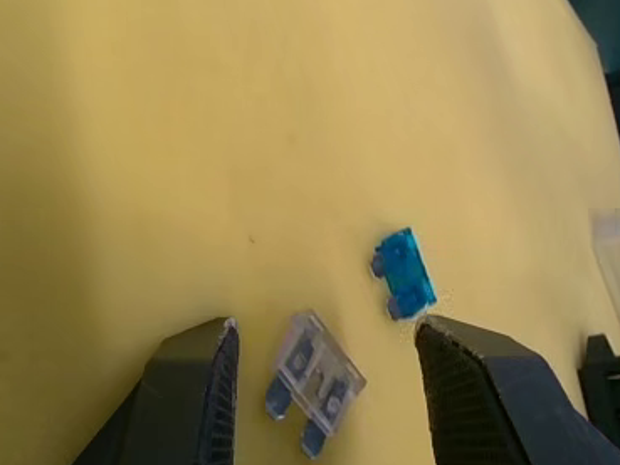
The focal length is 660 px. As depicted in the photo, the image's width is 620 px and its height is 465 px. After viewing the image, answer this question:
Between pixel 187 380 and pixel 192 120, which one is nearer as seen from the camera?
pixel 187 380

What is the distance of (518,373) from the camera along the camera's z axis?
0.075 metres

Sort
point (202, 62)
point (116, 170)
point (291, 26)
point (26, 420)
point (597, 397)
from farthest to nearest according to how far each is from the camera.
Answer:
point (597, 397), point (291, 26), point (202, 62), point (116, 170), point (26, 420)

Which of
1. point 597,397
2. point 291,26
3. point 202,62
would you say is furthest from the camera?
point 597,397

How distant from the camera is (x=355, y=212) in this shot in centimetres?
15.0

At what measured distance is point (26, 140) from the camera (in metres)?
0.083

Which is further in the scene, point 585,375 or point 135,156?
point 585,375

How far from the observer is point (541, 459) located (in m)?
0.063

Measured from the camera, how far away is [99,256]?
0.283 feet

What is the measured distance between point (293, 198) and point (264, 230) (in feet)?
0.045

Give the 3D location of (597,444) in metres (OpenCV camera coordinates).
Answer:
(0.029, 0.021, 0.066)

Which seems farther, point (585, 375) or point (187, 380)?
point (585, 375)

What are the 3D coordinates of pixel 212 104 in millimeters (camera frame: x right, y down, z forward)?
(-17, -22, 116)

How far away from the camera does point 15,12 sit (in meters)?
0.087

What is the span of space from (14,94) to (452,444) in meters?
0.072

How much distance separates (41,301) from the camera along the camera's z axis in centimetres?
7.8

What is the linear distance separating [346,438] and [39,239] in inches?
2.61

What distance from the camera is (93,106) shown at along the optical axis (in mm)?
93

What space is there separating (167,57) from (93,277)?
4.3 centimetres

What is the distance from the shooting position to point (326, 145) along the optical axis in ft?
0.482

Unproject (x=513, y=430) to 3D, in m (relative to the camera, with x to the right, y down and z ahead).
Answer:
(0.021, 0.020, 0.067)

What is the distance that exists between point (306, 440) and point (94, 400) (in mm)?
41
